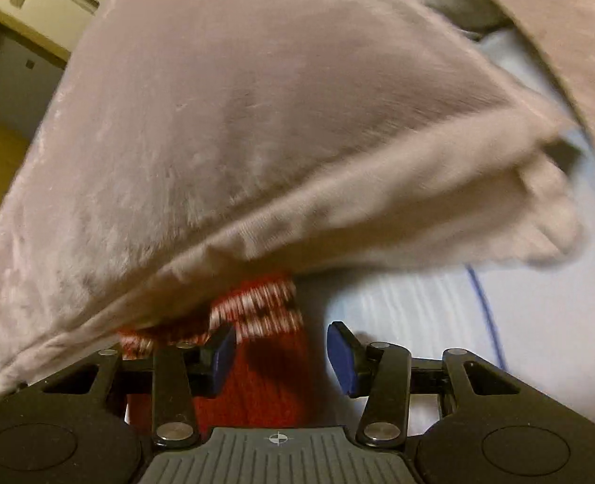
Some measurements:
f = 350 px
Prompt: How far away from the viewer does the point at (278,372) sit, in m? Return JSON.
Response: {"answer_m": 0.157}

Prompt: How much distance separates the camera from the point at (446,165), in m? Return JSON.
Response: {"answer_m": 0.108}

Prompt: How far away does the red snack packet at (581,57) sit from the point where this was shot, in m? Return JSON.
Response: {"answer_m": null}

Prompt: Judging from the image, how far is the striped cuffs at (259,303) from the point at (11,210), in m? Return JSON.
Response: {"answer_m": 0.285}

